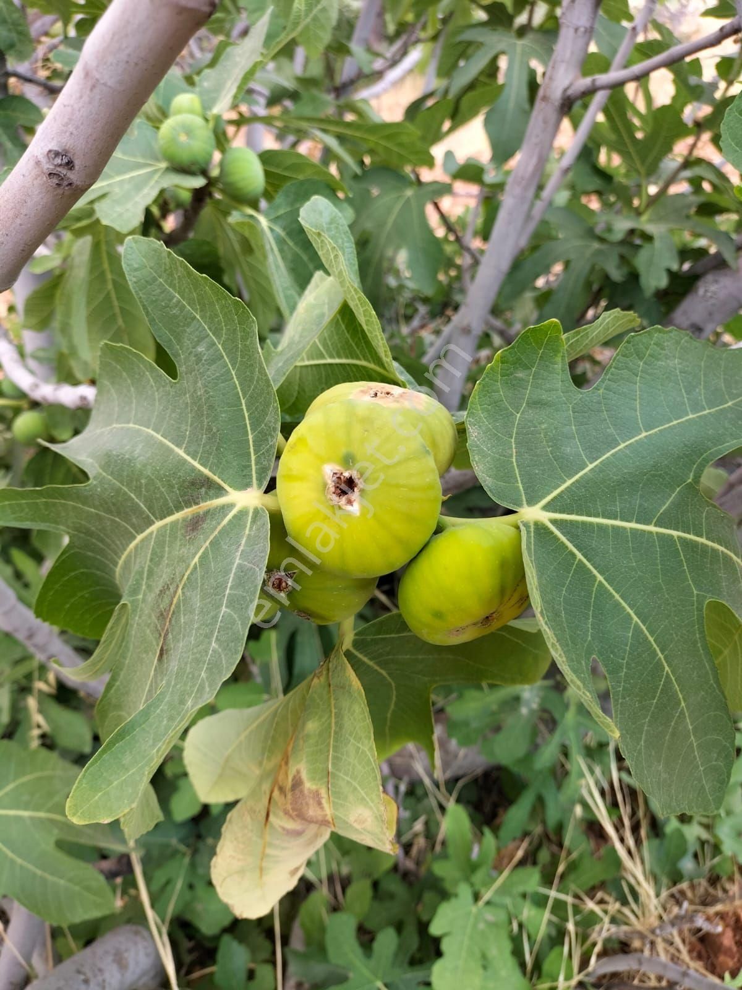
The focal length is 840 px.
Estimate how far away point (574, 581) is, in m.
0.248
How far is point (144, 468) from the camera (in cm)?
27.8
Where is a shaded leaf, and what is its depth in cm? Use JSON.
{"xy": [430, 667], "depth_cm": 32.7}
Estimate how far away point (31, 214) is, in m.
0.214
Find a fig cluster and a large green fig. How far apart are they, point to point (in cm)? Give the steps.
Fig cluster: at (386, 519), depth ≈ 22.8 cm
Large green fig: at (358, 489), depth ≈ 22.8 cm
Difference in the image plane ≈ 1.1 cm
Depth difference = 22.8 − 22.8 = 0.0 cm
Distance = √(difference in the image plane² + depth difference²) = √(1.1² + 0.0²) = 1.1 cm
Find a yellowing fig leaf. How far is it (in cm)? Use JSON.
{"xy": [289, 784], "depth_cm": 28.7}
